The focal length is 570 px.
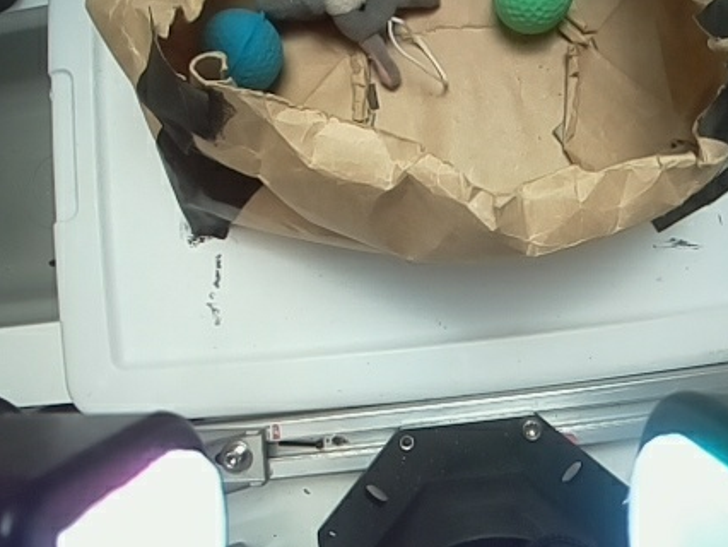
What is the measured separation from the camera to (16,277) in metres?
0.32

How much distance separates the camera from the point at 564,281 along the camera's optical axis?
271mm

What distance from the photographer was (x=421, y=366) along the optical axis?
277 millimetres

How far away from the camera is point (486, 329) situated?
0.27 metres

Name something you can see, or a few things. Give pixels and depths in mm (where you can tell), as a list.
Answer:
- smaller blue-teal ball [243,45]: 265 mm
- white lid [402,325]: 278 mm
- crumpled brown paper basket [452,195]

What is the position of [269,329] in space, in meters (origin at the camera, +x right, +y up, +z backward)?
(-0.047, -0.028, -0.285)

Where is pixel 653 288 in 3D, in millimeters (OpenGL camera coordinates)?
(142, -8, -267)

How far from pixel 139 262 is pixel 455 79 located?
0.19 meters

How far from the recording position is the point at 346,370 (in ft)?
0.92

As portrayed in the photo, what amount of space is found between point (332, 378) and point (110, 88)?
19.3cm

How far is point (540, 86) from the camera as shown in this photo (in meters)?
0.28

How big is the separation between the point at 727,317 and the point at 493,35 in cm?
18.6

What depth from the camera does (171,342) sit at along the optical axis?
291 millimetres

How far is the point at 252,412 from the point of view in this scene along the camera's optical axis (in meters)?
0.29

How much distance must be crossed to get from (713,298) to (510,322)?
103 millimetres
